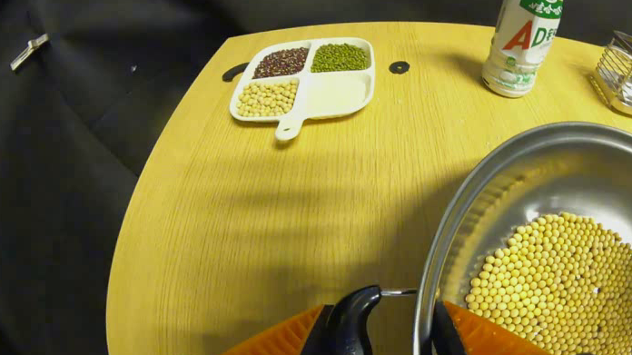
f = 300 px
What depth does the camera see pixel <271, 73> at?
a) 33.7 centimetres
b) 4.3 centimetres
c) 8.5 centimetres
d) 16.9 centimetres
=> a) 33.7 centimetres
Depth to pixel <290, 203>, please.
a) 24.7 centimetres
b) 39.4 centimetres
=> a) 24.7 centimetres
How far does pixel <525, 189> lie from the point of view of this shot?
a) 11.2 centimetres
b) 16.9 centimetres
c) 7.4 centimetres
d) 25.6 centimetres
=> b) 16.9 centimetres
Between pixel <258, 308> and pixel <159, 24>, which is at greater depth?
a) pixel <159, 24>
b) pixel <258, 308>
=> a) pixel <159, 24>
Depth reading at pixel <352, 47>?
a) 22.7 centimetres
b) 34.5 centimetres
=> b) 34.5 centimetres
